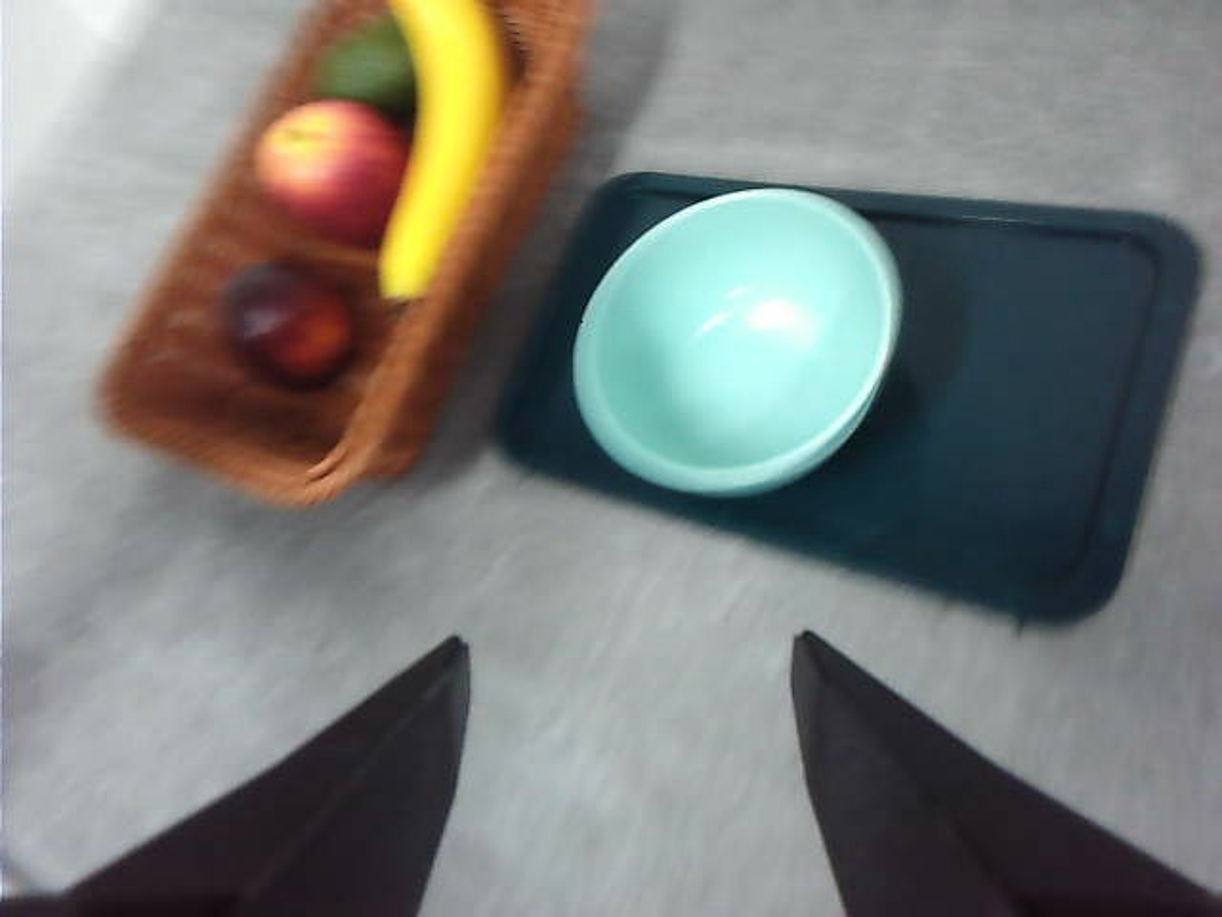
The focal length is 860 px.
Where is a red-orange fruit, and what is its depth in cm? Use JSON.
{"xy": [333, 167], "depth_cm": 43.2}
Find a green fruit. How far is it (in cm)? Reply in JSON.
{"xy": [369, 63], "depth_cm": 45.7}
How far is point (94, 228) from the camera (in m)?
0.61
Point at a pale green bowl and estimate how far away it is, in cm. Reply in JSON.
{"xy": [739, 339], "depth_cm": 37.9}
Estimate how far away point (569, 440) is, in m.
0.40
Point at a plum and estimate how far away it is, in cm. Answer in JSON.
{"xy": [291, 321], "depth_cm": 41.3}
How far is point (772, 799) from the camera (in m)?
0.31
